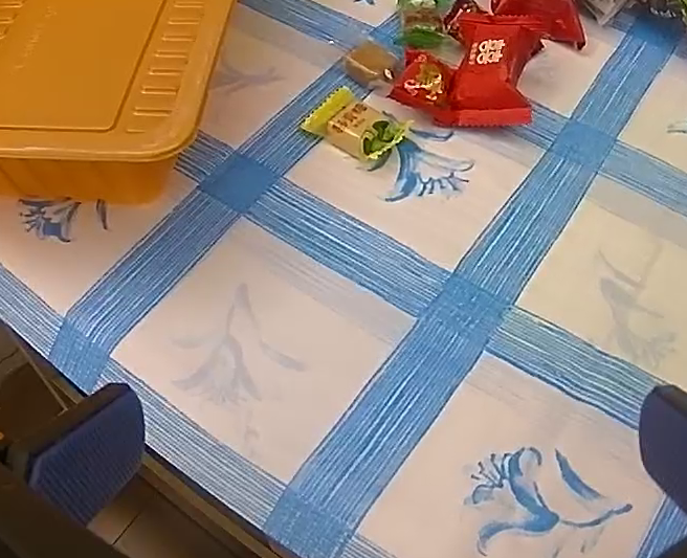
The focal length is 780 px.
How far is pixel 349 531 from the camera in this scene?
26.0 centimetres

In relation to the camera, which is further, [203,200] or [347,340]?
[203,200]

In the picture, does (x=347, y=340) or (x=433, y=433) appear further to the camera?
(x=347, y=340)

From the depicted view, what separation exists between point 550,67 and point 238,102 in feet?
0.537

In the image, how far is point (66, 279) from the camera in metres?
0.318

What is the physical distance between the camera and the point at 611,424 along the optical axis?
27.9cm

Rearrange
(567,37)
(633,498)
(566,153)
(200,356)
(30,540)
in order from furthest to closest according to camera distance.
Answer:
(567,37), (566,153), (200,356), (633,498), (30,540)

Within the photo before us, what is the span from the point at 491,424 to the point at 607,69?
21.7cm

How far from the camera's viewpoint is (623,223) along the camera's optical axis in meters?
0.332

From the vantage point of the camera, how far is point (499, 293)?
31.3 centimetres

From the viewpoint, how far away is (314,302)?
1.023ft

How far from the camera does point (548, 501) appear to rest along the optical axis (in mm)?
263

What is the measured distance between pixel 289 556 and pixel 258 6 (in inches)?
11.70

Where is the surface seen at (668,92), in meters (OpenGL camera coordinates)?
(0.172, 0.097, -0.380)

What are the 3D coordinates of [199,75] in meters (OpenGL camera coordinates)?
(-0.057, 0.078, -0.292)

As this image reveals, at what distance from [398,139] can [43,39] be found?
21.6cm

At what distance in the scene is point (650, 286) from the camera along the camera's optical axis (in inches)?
12.30
